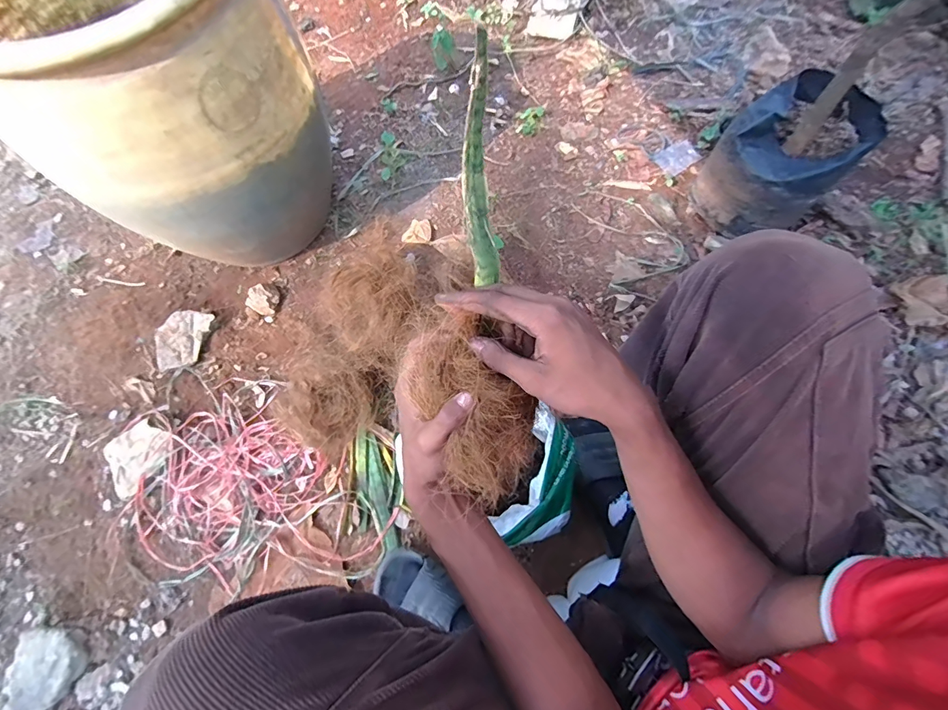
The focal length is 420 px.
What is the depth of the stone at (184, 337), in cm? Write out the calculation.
Edge pixels: (184, 310), (184, 367)
Real size ≈ 11.7 cm
Size in the image = 367 - 310 = 57 px
Distance from the camera = focal length · real size / size in the image = 420 · 11.7 / 57 = 86.2 cm
